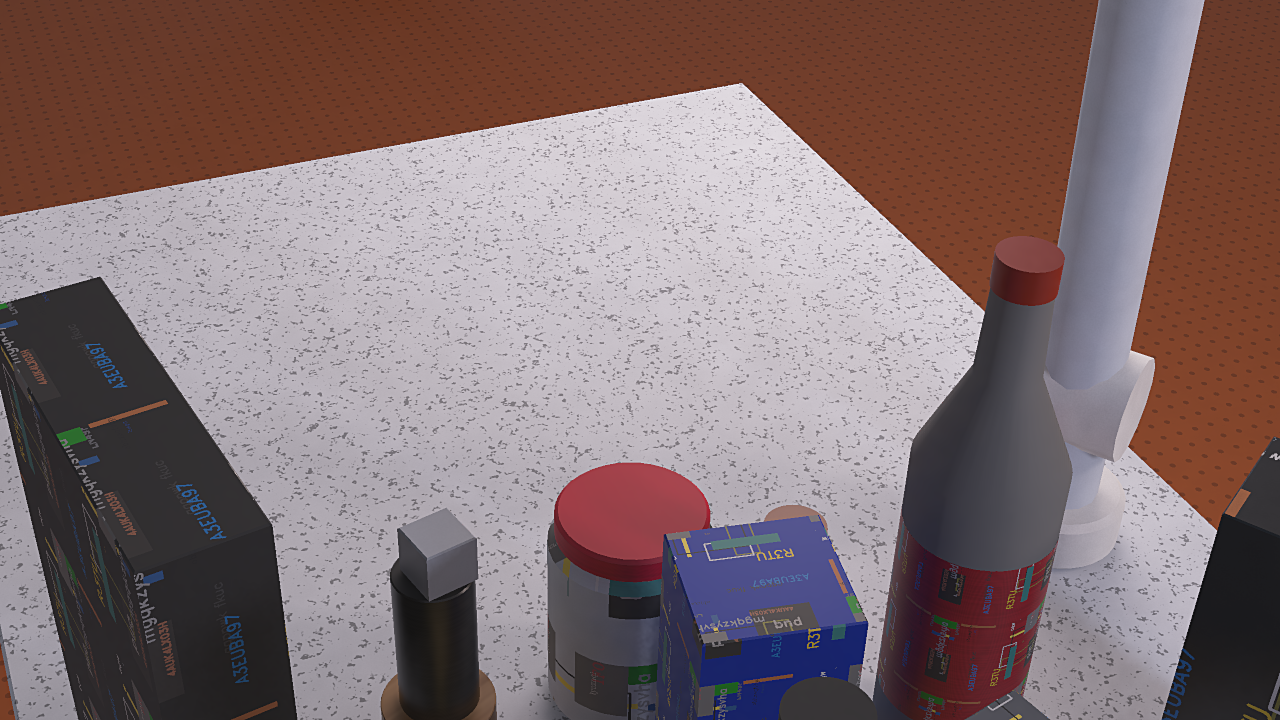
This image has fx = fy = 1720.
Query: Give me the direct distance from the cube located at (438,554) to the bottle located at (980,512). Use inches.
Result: Around 9.7 inches
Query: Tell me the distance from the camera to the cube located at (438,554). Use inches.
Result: Around 30.7 inches
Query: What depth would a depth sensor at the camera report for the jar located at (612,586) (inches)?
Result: Around 33.4 inches
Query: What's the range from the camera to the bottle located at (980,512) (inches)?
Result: Around 30.9 inches
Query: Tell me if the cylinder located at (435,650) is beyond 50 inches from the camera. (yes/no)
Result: No
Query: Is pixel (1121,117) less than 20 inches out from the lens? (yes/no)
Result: No
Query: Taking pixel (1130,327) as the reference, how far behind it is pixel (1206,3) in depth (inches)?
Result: Around 112.1 inches
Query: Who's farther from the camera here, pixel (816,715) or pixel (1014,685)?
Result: Pixel (1014,685)
